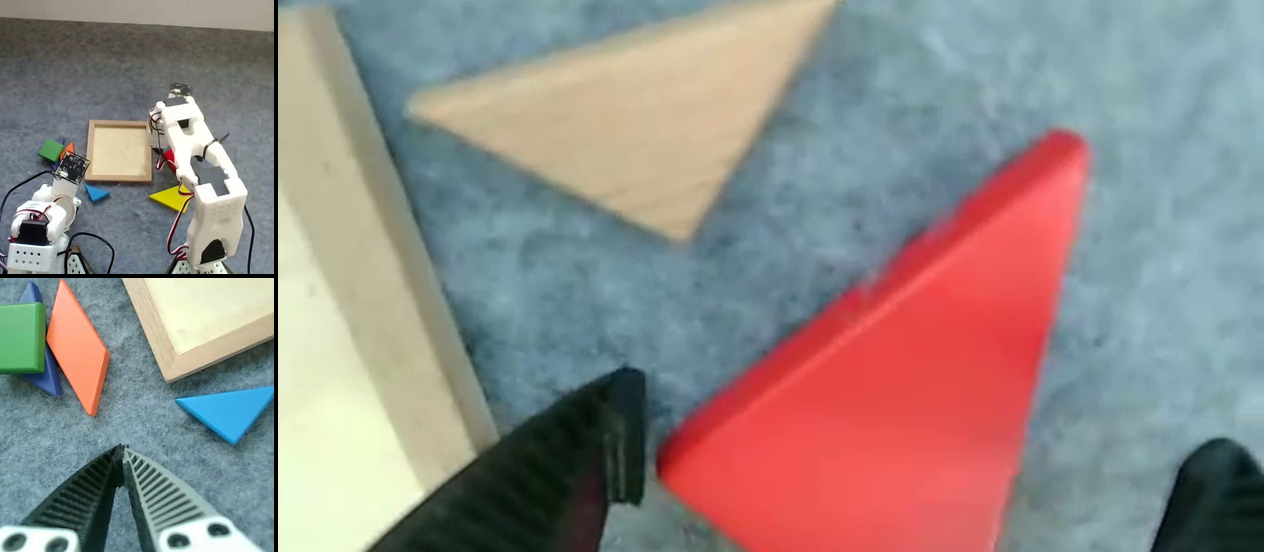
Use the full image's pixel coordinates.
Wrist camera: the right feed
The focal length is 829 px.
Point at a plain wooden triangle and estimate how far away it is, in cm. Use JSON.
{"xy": [640, 111], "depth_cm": 8.8}
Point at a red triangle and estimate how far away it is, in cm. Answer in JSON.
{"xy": [915, 387], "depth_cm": 10.4}
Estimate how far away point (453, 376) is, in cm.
10.5
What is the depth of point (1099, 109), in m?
0.095
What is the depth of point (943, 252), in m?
0.096
